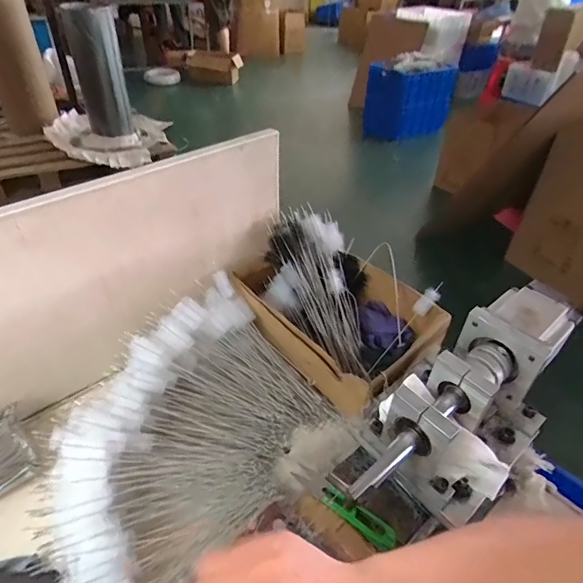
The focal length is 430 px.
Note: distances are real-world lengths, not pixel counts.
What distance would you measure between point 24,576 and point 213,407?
240 mm

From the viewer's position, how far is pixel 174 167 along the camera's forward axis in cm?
53.6

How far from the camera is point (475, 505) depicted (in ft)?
1.368

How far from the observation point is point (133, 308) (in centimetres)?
58.0

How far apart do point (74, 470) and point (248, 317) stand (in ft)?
0.910

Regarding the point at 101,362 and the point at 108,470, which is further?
the point at 101,362

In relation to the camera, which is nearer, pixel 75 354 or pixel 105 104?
pixel 75 354

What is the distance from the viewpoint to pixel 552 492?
496 millimetres

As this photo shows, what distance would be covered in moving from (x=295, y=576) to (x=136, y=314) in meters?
0.427

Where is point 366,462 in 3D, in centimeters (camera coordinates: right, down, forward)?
(8.4, 19.2, 47.8)

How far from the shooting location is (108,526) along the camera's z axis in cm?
40.7

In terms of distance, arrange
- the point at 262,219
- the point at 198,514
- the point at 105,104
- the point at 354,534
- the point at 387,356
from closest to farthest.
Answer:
the point at 354,534 < the point at 198,514 < the point at 387,356 < the point at 262,219 < the point at 105,104

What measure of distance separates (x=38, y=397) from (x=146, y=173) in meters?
0.327

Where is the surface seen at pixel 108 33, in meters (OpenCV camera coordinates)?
(-0.996, -1.400, 2.312)

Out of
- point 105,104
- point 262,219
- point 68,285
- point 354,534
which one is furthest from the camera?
point 105,104

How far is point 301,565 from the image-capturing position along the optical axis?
0.801 feet

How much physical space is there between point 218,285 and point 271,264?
0.372ft

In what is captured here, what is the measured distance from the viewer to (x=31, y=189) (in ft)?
8.023

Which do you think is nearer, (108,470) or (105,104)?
(108,470)

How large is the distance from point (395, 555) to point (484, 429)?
0.246 meters

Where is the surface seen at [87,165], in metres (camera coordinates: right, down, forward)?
(-1.182, -0.731, 2.469)

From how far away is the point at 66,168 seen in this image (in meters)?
2.445

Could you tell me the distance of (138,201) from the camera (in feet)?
1.717
